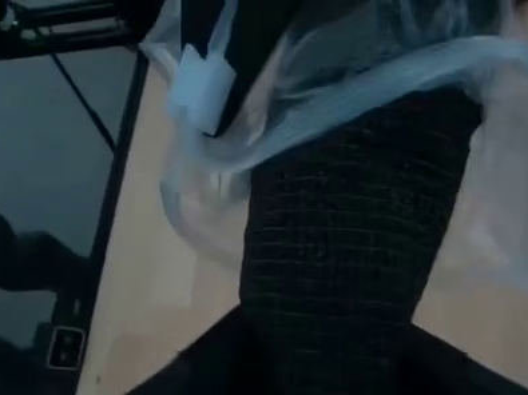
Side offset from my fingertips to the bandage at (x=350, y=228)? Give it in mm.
5 to the right
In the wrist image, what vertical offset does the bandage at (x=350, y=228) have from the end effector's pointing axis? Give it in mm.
30 up
